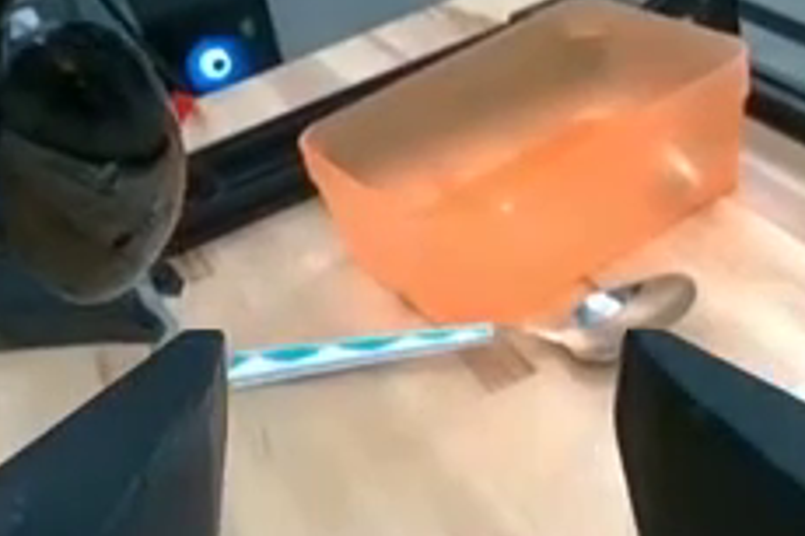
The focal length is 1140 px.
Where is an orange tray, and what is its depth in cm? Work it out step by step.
Pixel: (512, 208)
Endpoints: (356, 259), (748, 56)
Span in the image = √((748 - 356)² + (259 - 56)²) = 441 px
True span ≈ 19.6 cm
Depth = focal length · true span / span in the image = 1140 · 19.6 / 441 = 50.7 cm
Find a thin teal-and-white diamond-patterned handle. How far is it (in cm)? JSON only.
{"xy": [264, 366], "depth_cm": 50.0}
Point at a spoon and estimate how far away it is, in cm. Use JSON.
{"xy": [670, 296], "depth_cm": 45.1}
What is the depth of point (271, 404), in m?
0.489
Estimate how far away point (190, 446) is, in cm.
8.3
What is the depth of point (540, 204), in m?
0.478
